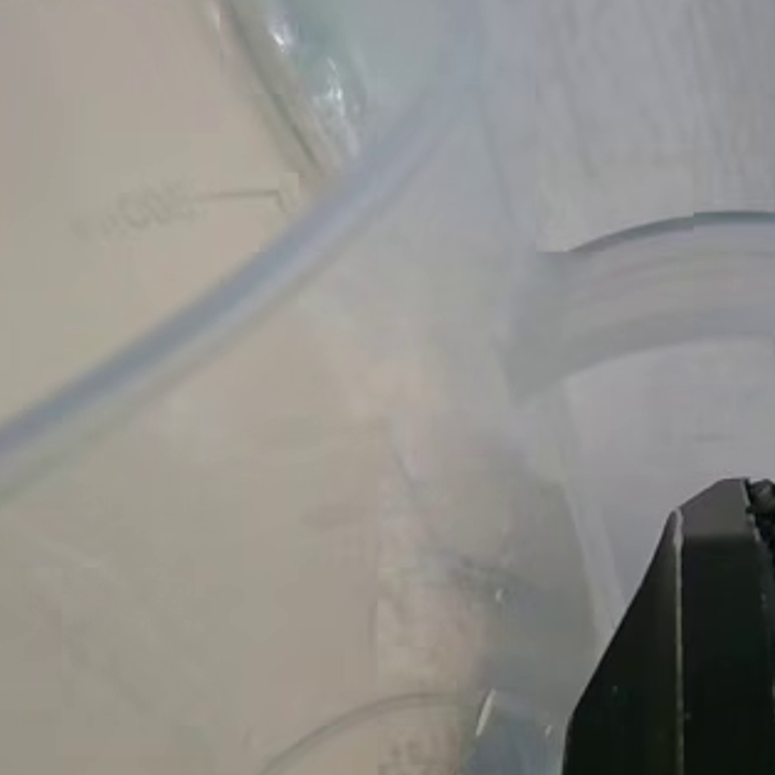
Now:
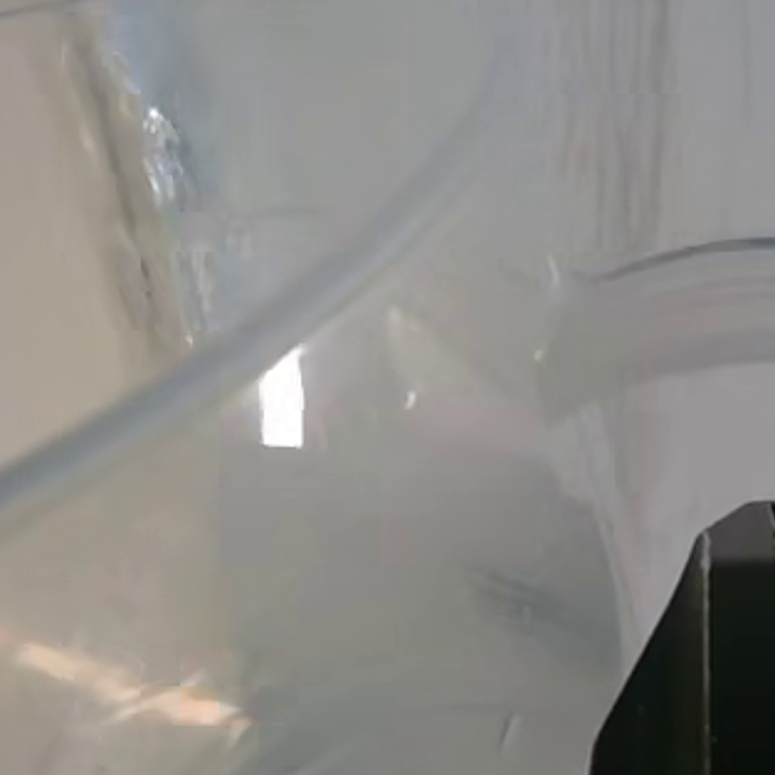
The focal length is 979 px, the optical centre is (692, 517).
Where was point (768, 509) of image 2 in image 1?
on the gripper
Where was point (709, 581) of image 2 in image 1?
on the gripper
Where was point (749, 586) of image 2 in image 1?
on the gripper
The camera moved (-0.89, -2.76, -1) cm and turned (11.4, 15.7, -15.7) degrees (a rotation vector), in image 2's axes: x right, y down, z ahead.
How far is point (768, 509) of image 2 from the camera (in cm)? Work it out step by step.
Same point in image 1: it moves with the camera, so can't triangulate
Depth ≈ 6.9 cm
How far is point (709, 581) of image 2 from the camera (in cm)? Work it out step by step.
Same point in image 1: it moves with the camera, so can't triangulate
Depth ≈ 6.4 cm
